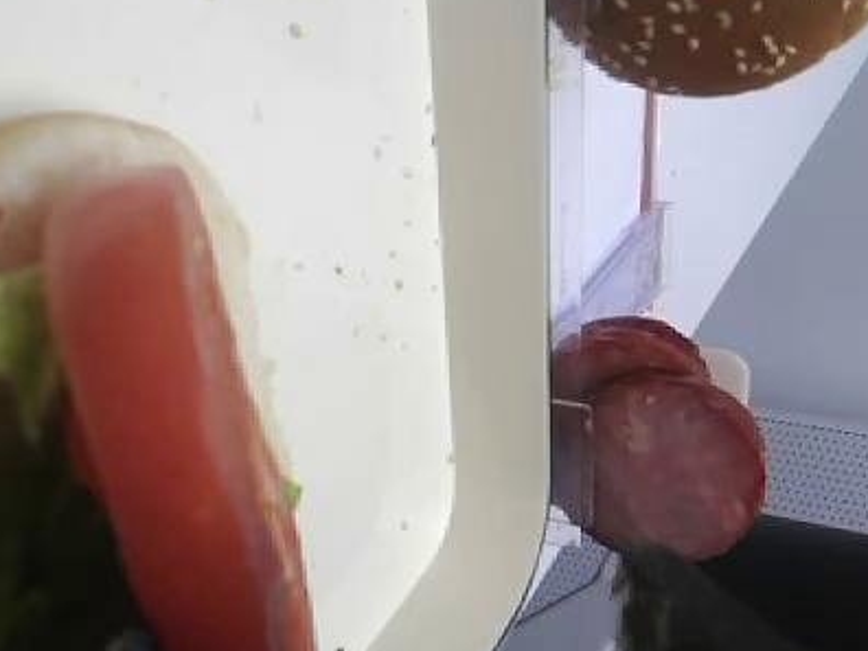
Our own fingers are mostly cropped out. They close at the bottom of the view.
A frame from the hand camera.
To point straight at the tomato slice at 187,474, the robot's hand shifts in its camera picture up.
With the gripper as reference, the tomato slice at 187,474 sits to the left.
